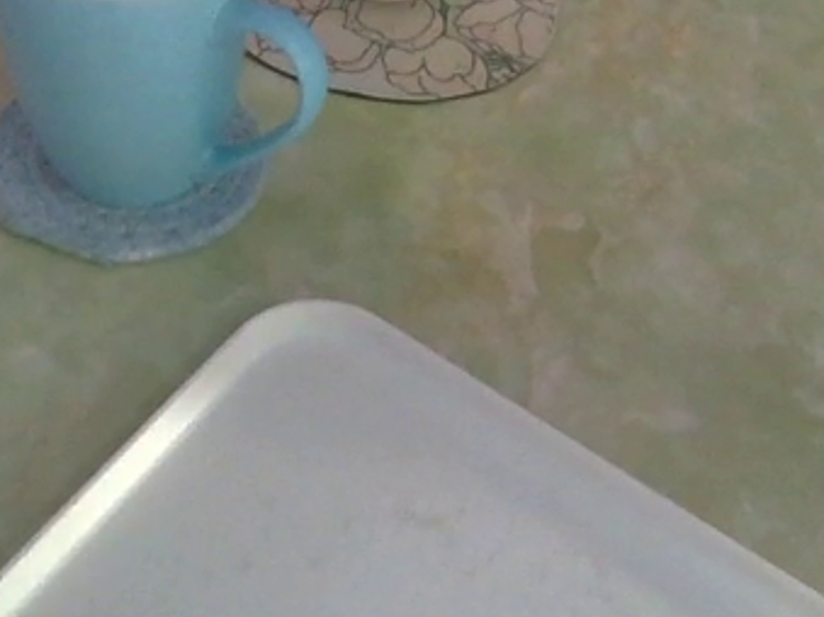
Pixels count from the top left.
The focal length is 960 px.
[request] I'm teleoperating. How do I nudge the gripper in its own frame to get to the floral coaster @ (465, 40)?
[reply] Move 2.6 centimeters to the right, 4.8 centimeters down and 38.1 centimeters forward.
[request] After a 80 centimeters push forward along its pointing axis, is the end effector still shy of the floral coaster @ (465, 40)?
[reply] no
